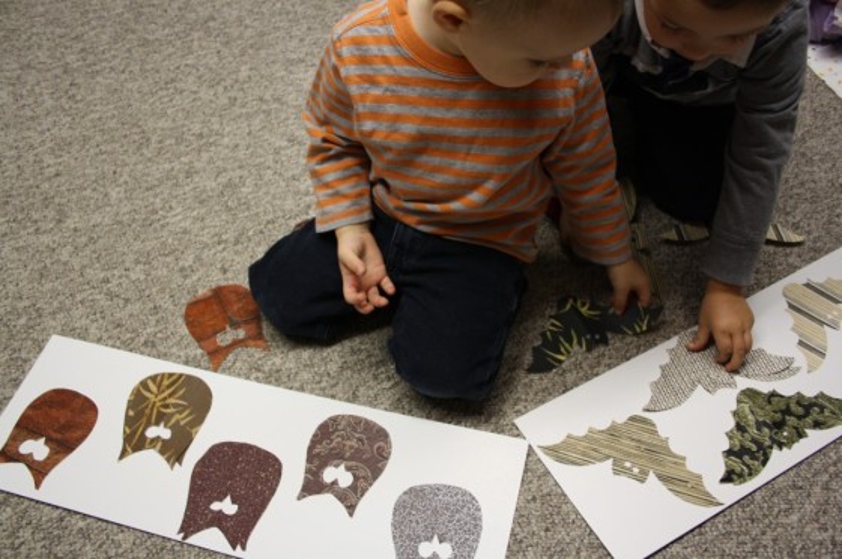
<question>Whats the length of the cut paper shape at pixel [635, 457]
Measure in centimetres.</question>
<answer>Approximately 17.0 centimeters</answer>
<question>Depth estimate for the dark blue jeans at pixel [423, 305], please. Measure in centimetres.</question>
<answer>Approximately 105.4 centimeters</answer>
